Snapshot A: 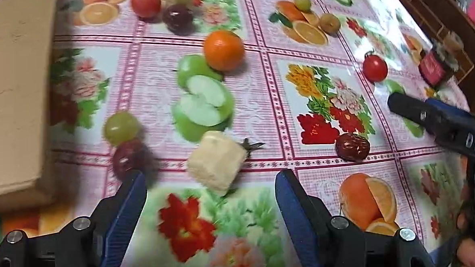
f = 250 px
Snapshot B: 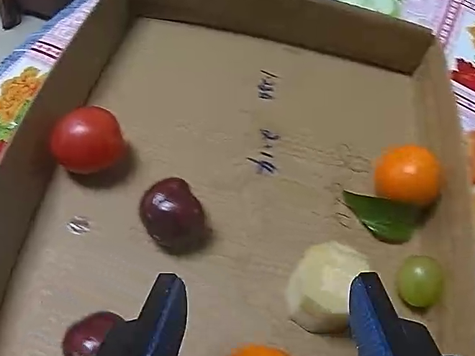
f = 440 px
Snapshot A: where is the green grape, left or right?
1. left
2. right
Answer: 1.
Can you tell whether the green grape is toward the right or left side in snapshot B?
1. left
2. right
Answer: 2.
